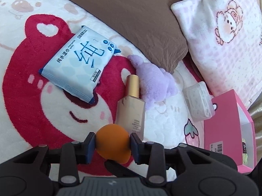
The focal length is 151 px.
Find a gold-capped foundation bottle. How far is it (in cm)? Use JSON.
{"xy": [131, 106], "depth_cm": 21.7}
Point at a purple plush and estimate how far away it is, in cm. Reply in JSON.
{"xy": [154, 80], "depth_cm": 25.0}
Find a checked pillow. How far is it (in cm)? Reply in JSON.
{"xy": [226, 38], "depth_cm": 26.9}
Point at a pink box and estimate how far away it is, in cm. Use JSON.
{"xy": [228, 130], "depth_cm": 27.5}
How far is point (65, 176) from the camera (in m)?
0.063
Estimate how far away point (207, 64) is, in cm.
32.8
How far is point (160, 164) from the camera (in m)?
0.072
